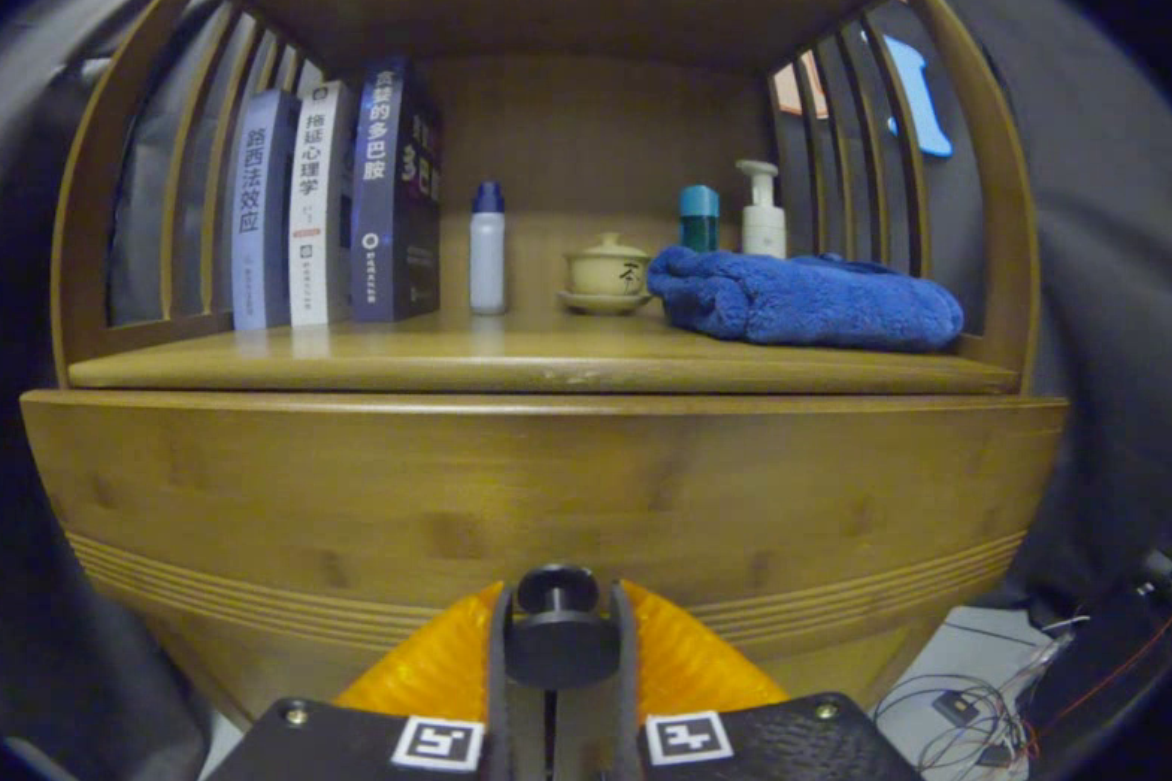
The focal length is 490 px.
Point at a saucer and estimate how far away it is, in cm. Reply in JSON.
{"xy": [594, 302], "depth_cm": 40.5}
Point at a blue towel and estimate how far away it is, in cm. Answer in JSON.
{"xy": [741, 297], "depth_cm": 22.9}
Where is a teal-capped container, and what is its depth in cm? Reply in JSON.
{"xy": [694, 200], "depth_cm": 40.0}
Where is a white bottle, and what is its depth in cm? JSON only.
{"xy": [488, 205], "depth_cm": 39.7}
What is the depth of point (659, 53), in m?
0.41
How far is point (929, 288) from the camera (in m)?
0.23
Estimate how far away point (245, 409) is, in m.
0.15
